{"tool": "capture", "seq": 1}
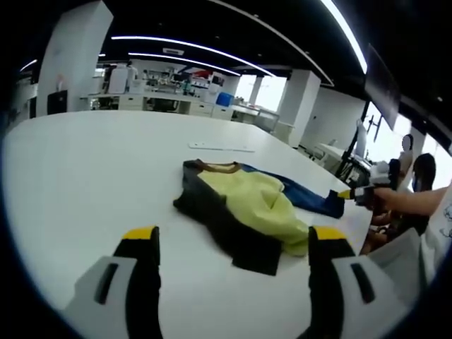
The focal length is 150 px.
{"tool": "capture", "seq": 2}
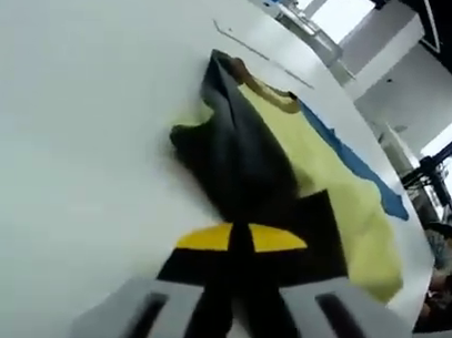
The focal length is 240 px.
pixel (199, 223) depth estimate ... 0.15 m.
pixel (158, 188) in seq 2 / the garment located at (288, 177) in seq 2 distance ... 0.08 m.
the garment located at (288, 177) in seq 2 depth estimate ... 0.15 m.
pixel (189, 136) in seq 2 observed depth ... 0.15 m.
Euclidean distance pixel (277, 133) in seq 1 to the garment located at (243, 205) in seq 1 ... 4.11 m.
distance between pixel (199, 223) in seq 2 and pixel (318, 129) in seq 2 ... 0.29 m.
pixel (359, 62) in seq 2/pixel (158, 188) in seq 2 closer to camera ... Pixel (158, 188) in seq 2.
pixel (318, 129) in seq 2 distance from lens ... 0.36 m.
